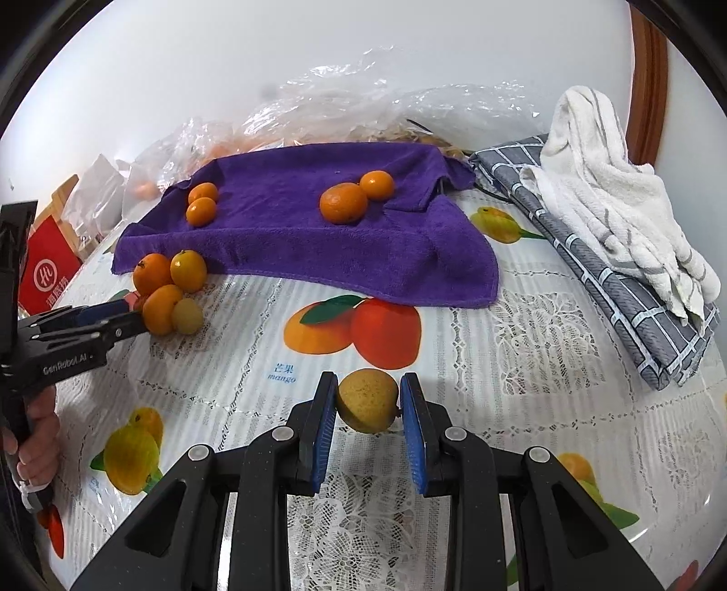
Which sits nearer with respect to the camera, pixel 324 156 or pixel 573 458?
pixel 573 458

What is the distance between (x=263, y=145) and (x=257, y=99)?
0.126 meters

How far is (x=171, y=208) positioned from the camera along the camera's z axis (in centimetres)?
27.3

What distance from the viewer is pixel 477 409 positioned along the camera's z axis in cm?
12.8

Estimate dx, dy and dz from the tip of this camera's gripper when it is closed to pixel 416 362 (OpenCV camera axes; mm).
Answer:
(25, -7, 20)

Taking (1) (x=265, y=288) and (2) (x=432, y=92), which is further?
(2) (x=432, y=92)

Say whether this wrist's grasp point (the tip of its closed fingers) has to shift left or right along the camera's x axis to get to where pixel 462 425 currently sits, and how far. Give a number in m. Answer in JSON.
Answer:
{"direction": "right", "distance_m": 0.045}

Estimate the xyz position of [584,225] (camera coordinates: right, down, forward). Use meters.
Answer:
(0.179, -0.069, 0.174)

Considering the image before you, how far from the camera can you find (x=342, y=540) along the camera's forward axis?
0.089m

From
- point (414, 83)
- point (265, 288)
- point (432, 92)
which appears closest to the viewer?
point (265, 288)

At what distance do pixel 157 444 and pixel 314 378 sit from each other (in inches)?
4.26

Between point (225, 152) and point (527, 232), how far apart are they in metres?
0.434

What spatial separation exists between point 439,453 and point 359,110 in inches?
15.68

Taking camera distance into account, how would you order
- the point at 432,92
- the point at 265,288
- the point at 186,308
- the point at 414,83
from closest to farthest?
the point at 186,308 → the point at 265,288 → the point at 432,92 → the point at 414,83

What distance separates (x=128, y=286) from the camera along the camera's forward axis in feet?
0.705

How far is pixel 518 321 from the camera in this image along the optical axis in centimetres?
16.1

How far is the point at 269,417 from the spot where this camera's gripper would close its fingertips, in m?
0.057

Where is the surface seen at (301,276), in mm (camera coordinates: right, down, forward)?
(-48, -23, 194)

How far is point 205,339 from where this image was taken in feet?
0.550

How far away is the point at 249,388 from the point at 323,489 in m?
0.070

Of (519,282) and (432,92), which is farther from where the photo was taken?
(432,92)

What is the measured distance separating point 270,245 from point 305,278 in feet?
0.113

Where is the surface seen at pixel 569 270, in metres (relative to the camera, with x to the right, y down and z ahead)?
(0.169, -0.032, 0.190)

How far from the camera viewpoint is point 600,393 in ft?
0.393

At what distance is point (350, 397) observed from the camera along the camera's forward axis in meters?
0.103

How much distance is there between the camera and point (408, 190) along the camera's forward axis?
260mm

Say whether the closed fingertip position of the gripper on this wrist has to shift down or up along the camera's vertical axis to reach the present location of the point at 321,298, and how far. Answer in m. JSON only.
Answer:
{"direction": "up", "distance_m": 0.043}
